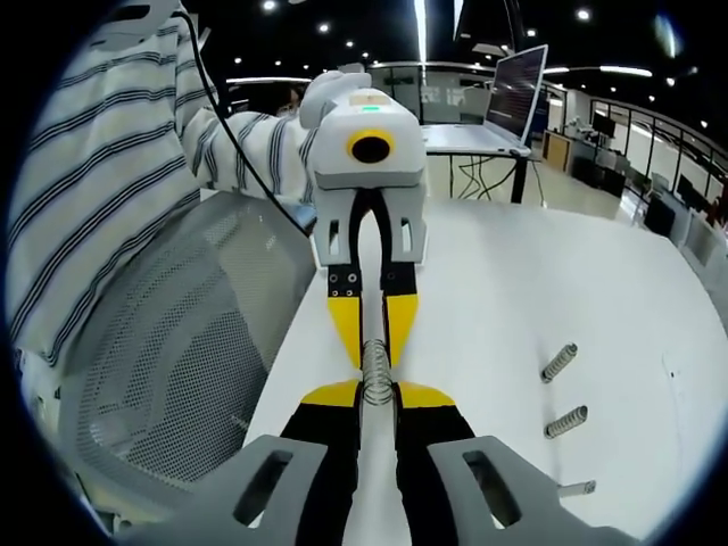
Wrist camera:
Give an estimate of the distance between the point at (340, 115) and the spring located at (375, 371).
They're about 0.148 m apart.

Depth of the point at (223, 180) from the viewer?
Close to 0.260 m.

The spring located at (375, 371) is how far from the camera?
Close to 0.132 m.

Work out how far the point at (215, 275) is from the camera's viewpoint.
The camera is 0.250 m from the point at (215, 275).

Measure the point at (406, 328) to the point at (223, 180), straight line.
My estimate is 0.299 m.

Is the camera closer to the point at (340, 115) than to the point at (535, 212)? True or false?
true

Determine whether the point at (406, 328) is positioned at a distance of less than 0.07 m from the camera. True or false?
false

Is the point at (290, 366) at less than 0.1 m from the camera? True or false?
false

